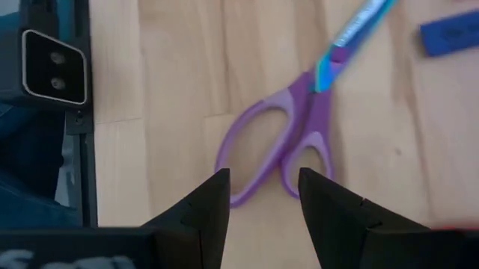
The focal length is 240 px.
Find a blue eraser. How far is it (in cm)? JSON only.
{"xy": [450, 34], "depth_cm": 14.6}
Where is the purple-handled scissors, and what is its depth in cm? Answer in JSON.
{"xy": [303, 99], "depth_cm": 15.8}
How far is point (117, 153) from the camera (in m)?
0.188
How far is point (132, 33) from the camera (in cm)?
19.3
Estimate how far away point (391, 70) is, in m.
0.156
